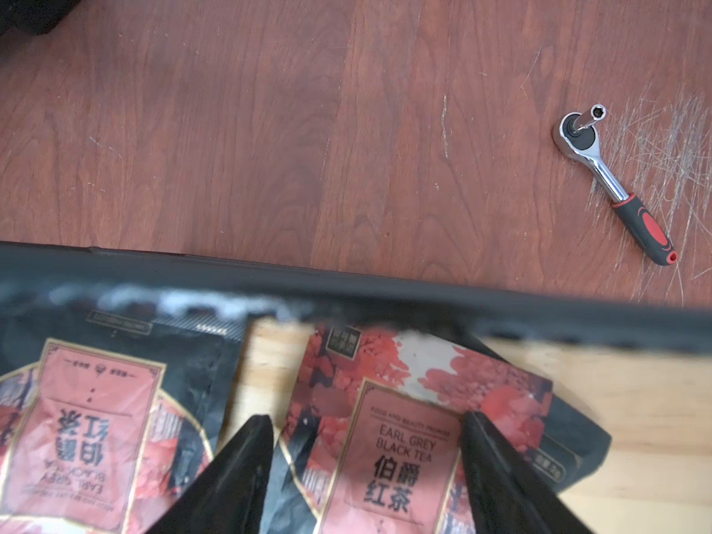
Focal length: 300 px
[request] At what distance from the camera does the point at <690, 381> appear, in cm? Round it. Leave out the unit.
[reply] 10
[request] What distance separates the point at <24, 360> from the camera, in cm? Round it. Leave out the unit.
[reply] 10
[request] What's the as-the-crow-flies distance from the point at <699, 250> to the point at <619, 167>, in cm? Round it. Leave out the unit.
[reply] 10
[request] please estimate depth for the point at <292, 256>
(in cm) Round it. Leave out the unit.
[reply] 27
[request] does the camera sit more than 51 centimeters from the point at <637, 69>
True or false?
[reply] False.
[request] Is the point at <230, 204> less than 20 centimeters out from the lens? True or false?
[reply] False.
